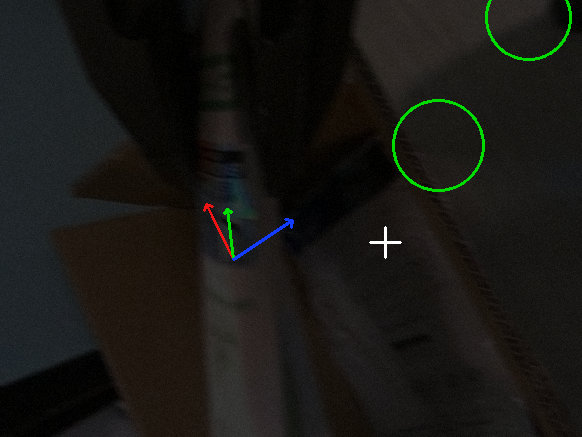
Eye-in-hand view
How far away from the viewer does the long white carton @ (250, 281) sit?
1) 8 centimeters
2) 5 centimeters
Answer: 1
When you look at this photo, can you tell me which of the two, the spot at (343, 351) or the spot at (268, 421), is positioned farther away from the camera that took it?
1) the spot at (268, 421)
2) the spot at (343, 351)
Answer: 2
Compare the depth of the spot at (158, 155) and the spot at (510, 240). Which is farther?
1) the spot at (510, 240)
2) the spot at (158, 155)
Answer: 1
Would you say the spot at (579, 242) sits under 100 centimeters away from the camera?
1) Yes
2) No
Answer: 1
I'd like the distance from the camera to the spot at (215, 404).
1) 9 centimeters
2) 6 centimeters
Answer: 1
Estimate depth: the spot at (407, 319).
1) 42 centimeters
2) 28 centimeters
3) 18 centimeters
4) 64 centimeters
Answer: 1
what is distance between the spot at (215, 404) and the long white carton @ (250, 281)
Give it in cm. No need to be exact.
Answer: 3 centimeters.
